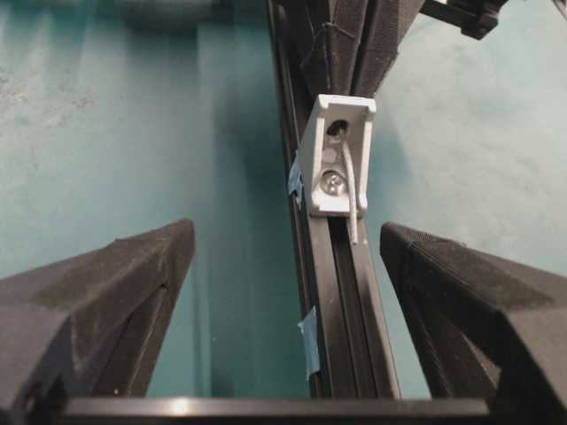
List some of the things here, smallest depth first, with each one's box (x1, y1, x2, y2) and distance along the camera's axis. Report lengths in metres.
- blue tape piece: [298, 306, 320, 381], 0.171 m
- white metal bracket: [298, 95, 377, 217], 0.184 m
- silver screw: [321, 170, 346, 197], 0.188 m
- blue tape piece: [288, 152, 303, 209], 0.199 m

